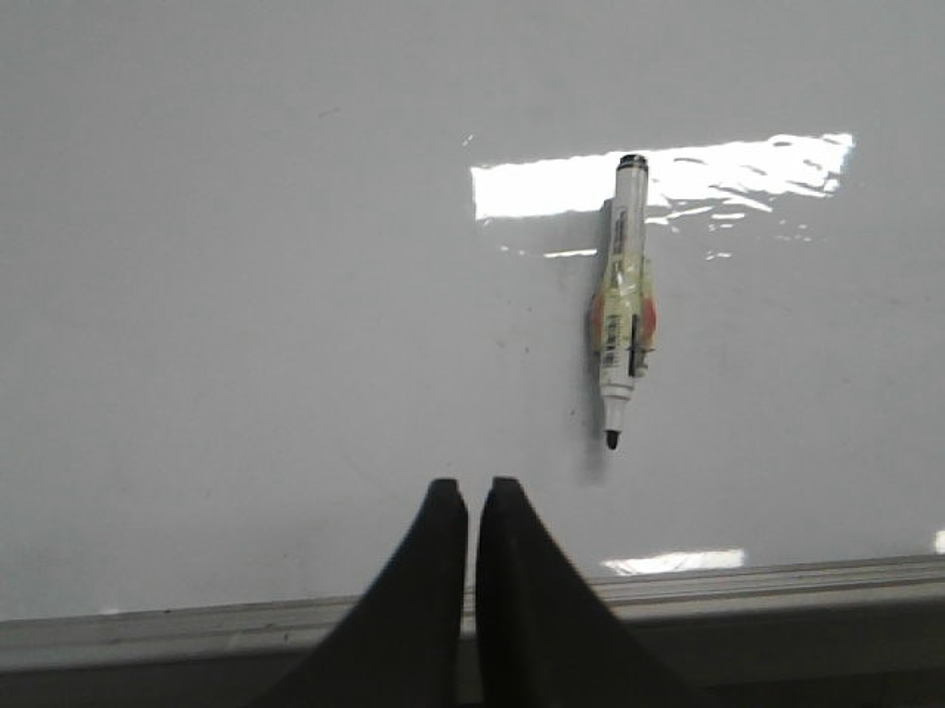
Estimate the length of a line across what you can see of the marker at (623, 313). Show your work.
Physical size ≈ 11.7 cm
Endpoints: (623, 157), (623, 413)
Apparent size = 413 − 157 = 256 px
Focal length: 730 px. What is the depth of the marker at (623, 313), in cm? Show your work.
Distance from the camera = focal length × physical size ÷ apparent size = 730 × 11.7 ÷ 256 = 33.4 cm
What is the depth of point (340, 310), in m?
0.34
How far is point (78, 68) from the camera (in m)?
0.37
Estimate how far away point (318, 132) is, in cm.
36.4
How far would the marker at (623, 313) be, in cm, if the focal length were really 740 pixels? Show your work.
Distance from the camera = focal length × physical size ÷ apparent size = 740 × 11.7 ÷ 256 = 33.8 cm
